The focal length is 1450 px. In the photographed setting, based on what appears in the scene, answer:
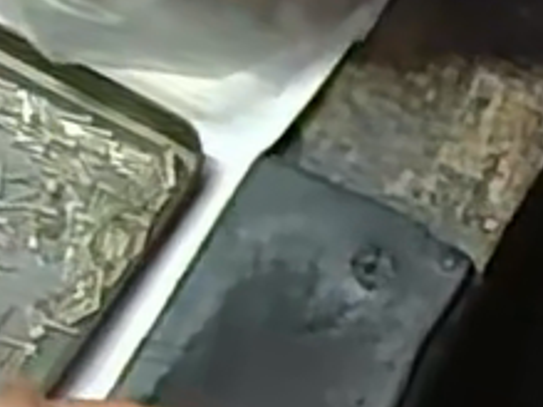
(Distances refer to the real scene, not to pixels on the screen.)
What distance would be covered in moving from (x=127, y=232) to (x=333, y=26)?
0.241ft

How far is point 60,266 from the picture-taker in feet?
1.109

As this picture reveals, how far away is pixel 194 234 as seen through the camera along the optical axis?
333 mm

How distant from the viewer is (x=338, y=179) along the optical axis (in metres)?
0.348

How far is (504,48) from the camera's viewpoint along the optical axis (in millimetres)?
370

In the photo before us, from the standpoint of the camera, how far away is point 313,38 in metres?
0.361

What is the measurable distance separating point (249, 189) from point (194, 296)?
0.029 metres

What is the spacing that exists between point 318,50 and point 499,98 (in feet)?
0.152

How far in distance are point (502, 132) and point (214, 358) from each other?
0.309 feet

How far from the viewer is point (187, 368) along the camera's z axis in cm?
31.8

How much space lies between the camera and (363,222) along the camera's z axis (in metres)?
0.333

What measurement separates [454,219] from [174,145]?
6.9cm

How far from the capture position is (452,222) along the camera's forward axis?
34.7cm

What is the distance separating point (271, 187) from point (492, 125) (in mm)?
61

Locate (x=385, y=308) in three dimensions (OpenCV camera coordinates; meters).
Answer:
(0.025, 0.024, 0.324)

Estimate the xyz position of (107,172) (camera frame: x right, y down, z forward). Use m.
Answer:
(-0.039, -0.007, 0.349)

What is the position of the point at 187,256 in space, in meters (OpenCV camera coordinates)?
(-0.019, 0.012, 0.330)

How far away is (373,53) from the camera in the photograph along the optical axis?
1.204 ft
